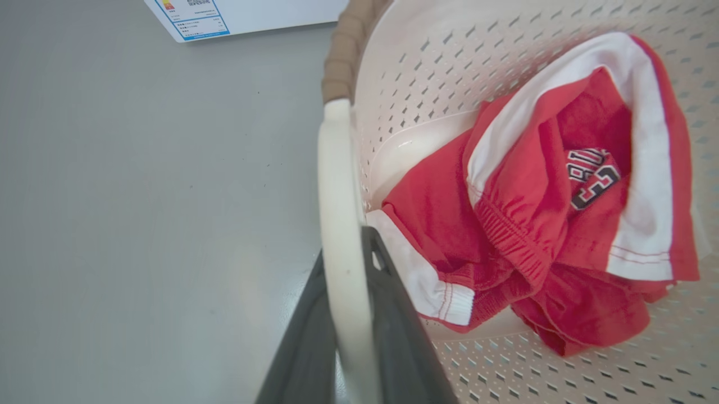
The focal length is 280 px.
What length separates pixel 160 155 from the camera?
0.844 feet

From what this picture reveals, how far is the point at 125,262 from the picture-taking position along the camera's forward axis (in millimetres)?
248

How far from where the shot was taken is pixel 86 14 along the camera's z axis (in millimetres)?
346

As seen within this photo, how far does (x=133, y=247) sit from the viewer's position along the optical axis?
0.25 metres

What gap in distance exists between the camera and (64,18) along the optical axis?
1.138 feet
